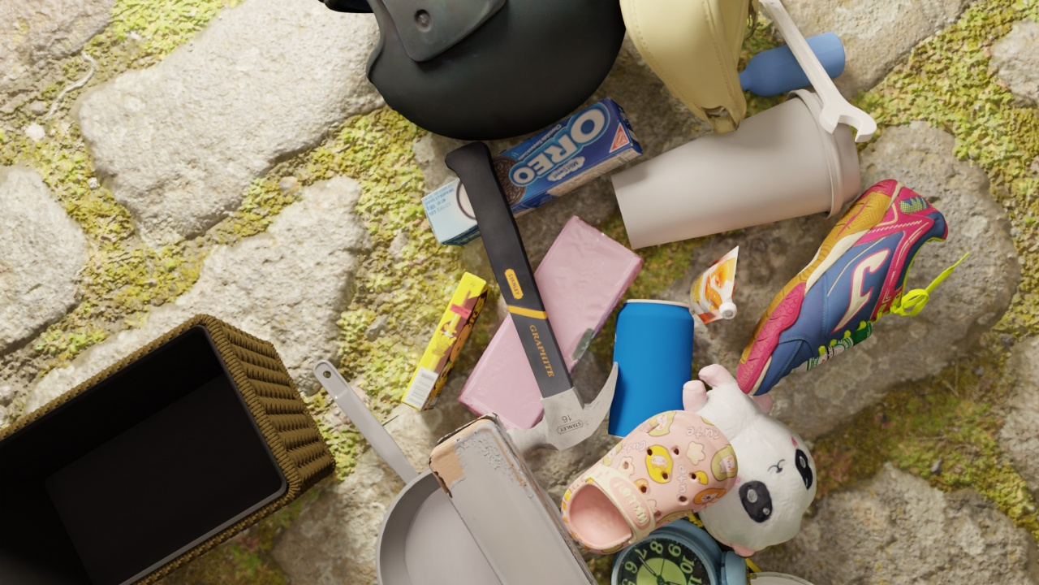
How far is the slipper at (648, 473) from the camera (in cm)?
68.2
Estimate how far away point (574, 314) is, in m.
0.757
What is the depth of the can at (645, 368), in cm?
75.8
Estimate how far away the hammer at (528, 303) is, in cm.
73.5
